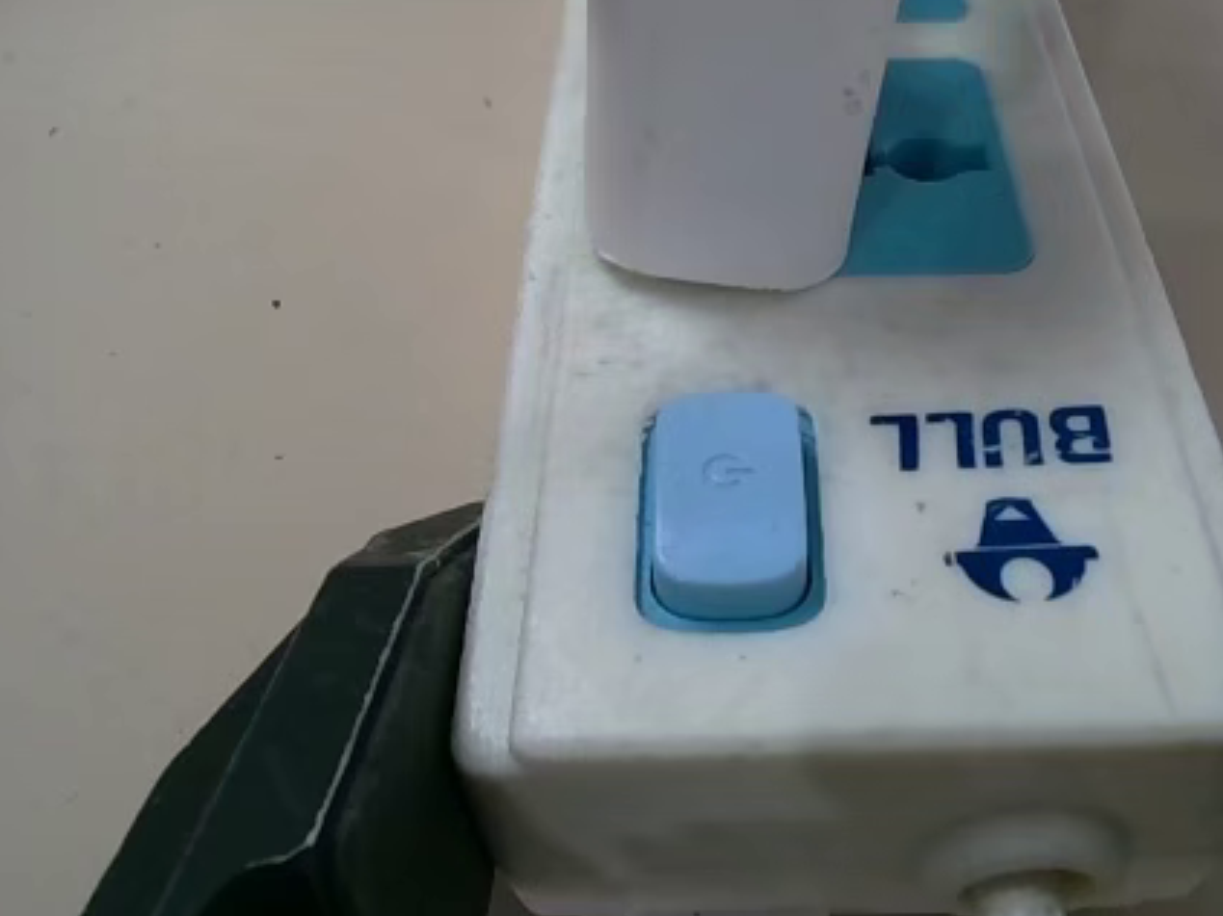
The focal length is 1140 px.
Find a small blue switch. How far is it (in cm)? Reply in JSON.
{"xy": [724, 484], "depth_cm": 8.1}
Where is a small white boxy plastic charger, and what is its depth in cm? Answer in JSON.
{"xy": [871, 605], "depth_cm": 7.8}
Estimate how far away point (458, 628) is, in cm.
7.9
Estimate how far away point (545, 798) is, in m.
0.073
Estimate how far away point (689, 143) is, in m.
0.088
